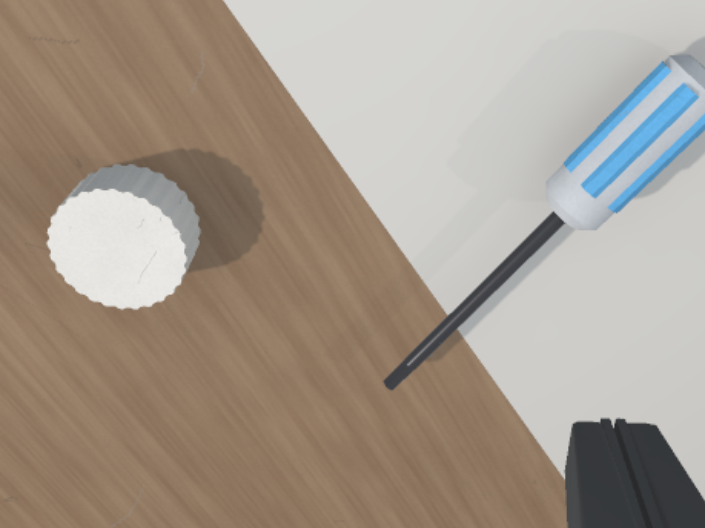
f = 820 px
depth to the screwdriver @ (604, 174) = 186 millimeters
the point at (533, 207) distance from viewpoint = 212 millimeters
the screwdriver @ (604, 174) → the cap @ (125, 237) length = 119 millimeters
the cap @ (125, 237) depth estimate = 209 millimeters
